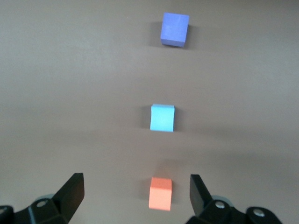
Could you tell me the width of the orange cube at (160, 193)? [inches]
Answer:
2.5
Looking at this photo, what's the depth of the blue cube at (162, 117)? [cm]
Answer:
46.3
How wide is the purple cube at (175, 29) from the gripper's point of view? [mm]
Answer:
60
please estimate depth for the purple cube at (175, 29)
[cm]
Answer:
43.0
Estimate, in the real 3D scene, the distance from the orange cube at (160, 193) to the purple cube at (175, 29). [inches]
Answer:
17.1
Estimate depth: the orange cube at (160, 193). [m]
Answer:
0.503
